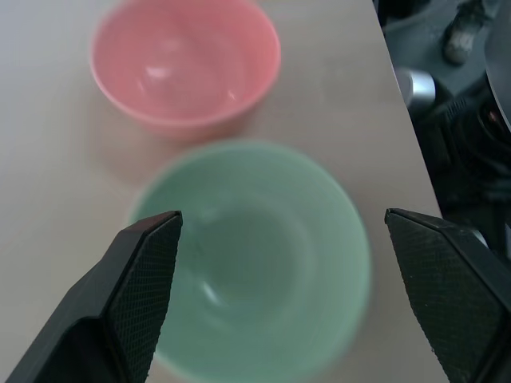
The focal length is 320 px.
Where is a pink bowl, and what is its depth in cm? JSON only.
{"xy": [185, 65], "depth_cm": 26.9}
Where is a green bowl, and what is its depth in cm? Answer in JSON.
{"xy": [272, 282], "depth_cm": 20.7}
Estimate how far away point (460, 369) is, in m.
0.07
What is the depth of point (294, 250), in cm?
22.0
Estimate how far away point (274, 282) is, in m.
0.21
